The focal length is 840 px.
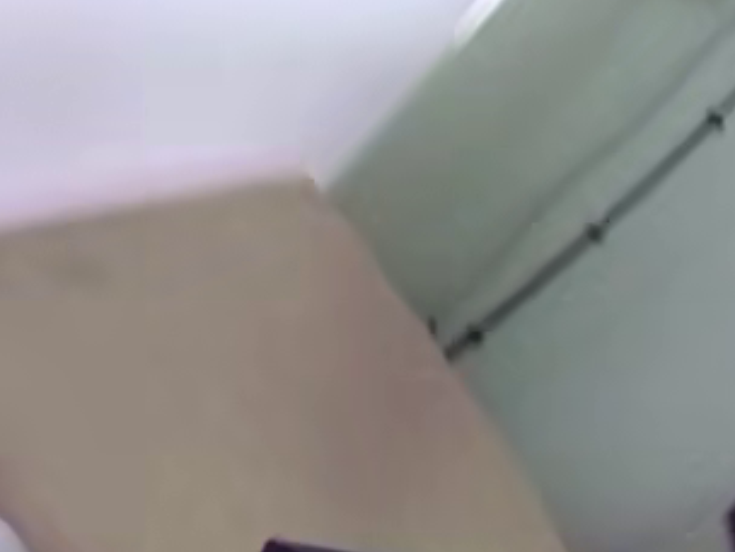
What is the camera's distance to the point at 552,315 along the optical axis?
1786 millimetres

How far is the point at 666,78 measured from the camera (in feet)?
4.840

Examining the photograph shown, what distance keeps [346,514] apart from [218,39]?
0.309 m

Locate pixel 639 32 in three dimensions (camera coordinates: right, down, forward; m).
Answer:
(0.571, -0.461, 1.544)

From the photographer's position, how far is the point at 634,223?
160.7cm

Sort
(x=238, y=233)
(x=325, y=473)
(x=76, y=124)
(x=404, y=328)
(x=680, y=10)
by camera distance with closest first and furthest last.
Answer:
(x=76, y=124), (x=325, y=473), (x=238, y=233), (x=404, y=328), (x=680, y=10)

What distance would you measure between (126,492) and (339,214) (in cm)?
40.0

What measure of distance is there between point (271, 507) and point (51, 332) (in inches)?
6.41

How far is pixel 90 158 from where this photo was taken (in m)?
0.506

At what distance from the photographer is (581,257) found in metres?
1.594

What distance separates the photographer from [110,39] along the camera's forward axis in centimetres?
43.0

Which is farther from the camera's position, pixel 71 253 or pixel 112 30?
pixel 71 253

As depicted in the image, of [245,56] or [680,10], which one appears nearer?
[245,56]

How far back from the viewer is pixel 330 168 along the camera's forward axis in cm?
91.4

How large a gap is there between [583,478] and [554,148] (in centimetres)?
74.3

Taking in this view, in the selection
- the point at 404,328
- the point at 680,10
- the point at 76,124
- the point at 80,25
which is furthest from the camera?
the point at 680,10

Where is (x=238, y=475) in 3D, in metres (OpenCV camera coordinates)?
(-0.072, 0.114, 0.468)

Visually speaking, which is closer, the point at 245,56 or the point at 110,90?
the point at 110,90

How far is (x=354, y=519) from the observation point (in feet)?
1.705

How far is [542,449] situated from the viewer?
75.04 inches

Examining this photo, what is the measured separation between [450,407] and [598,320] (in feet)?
3.749

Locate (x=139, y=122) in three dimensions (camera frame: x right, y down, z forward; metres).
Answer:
(-0.143, -0.100, 0.519)

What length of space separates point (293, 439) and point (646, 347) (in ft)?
4.502
